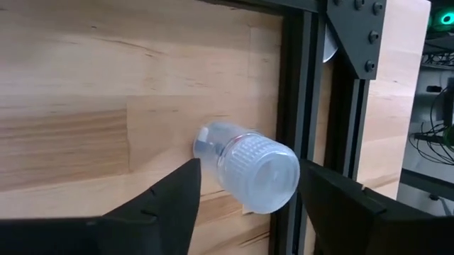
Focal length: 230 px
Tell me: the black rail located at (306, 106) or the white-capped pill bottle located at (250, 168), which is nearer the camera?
I'd say the white-capped pill bottle.
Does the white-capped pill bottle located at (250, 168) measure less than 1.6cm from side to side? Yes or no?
No
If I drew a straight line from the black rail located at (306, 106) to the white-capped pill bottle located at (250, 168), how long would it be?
It comes to 8.3cm.
